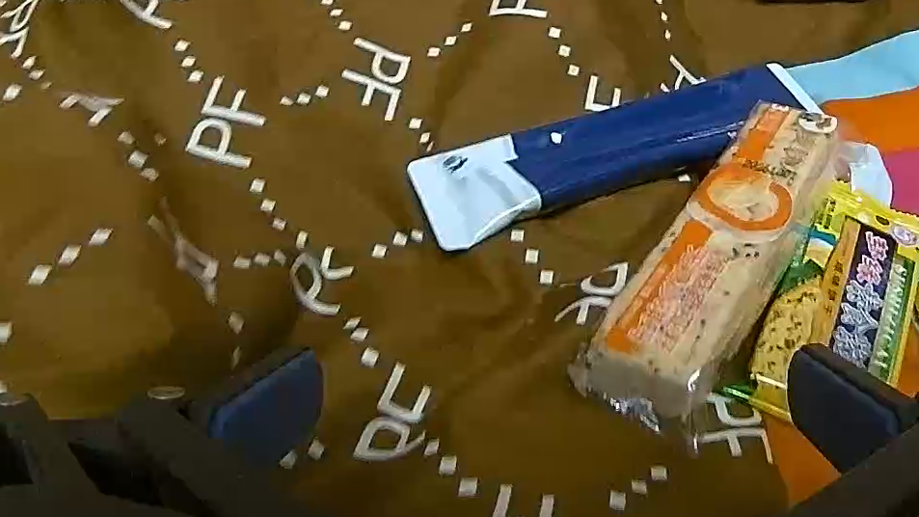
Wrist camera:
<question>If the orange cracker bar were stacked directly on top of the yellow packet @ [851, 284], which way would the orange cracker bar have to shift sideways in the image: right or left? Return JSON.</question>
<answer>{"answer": "right"}</answer>
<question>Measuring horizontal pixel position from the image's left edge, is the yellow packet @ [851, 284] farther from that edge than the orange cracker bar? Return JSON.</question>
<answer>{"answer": "yes"}</answer>
